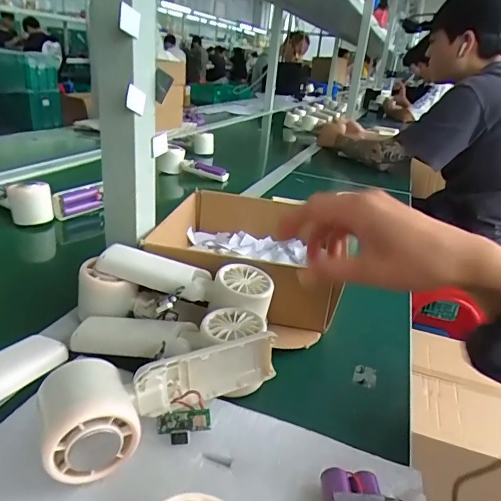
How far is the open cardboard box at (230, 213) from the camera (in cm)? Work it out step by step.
Endpoints: (175, 208), (329, 325)
Physical size ~ 24.4 cm
Size in the image = sqrt((329 - 175)**2 + (325 - 208)**2) = 193 px
Focal length ~ 430 px
Distance = focal length * physical size / size in the image = 430 * 24.4 / 193 = 54.4 cm
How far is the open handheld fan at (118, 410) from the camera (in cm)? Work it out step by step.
Endpoints: (38, 409), (274, 374)
Physical size ~ 16.9 cm
Size in the image = sqrt((274 - 38)**2 + (409 - 374)**2) = 239 px
Distance = focal length * physical size / size in the image = 430 * 16.9 / 239 = 30.4 cm
